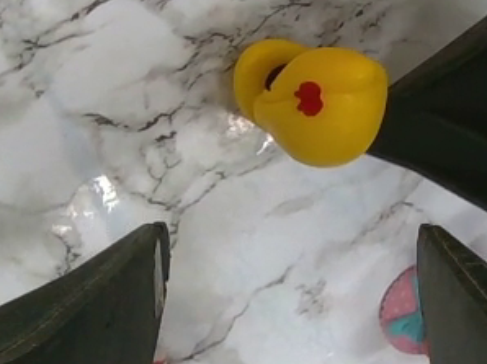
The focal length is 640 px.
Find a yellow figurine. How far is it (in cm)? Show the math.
Location: (319, 98)
Endpoints: (299, 160), (315, 47)
Size in pixels = sqrt((315 - 299)^2 + (160 - 47)^2) = 114 px
True size ≈ 3.3 cm
Depth = focal length * true size / size in pixels = 640 * 3.3 / 114 = 18.5 cm
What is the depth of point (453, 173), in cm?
20.8
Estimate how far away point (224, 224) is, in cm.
23.1
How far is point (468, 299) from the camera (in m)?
0.098
